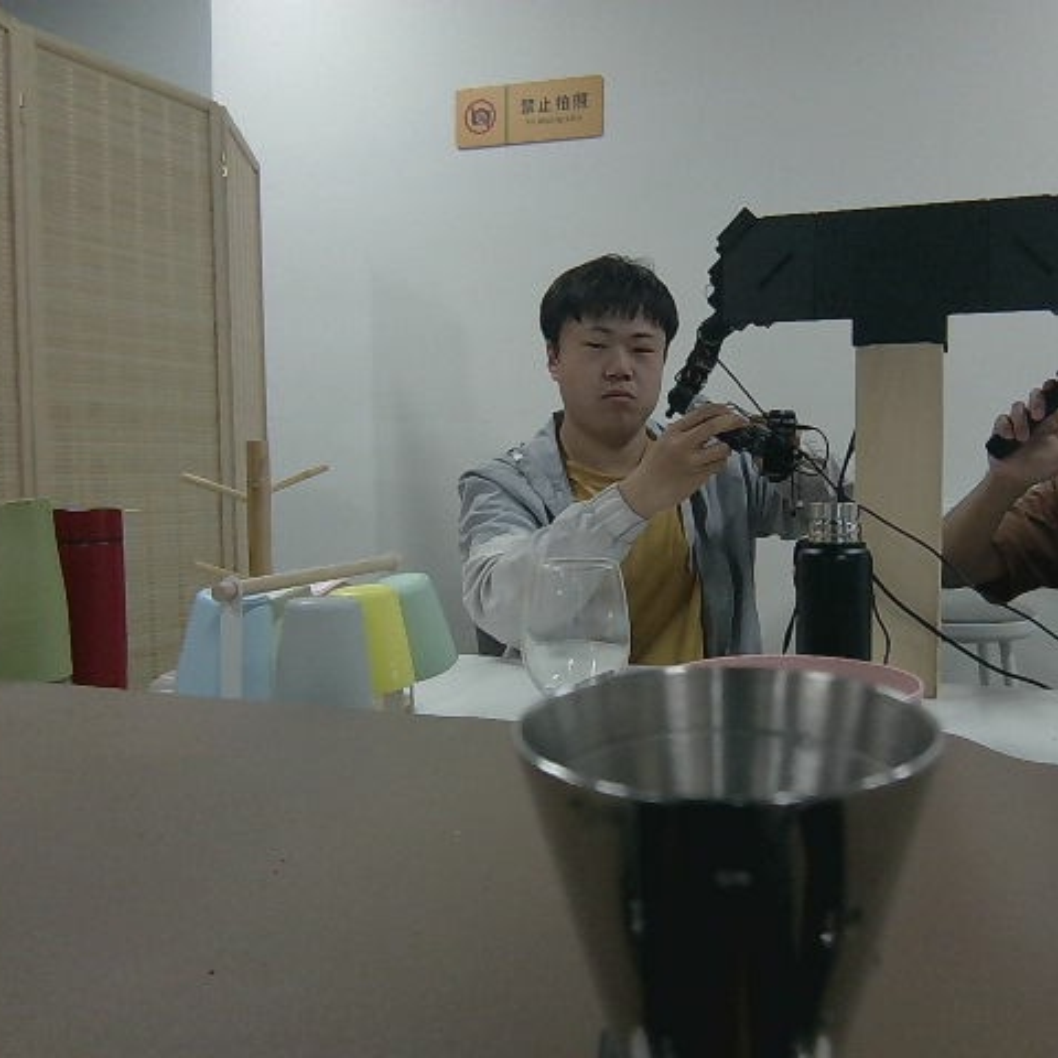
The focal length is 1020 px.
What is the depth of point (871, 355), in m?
1.14
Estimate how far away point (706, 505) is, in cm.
147.8
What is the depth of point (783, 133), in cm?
243.3
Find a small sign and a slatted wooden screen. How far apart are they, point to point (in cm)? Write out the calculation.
Small sign: at (527, 111), depth ~ 259.1 cm
Slatted wooden screen: at (78, 353), depth ~ 165.7 cm
Gap in the image plane ~ 99.9 cm
Depth gap = 259.1 - 165.7 = 93.4 cm
Distance = sqrt(gap in the image plane**2 + depth gap**2) = sqrt(99.9**2 + 93.4**2) = 136.8 cm
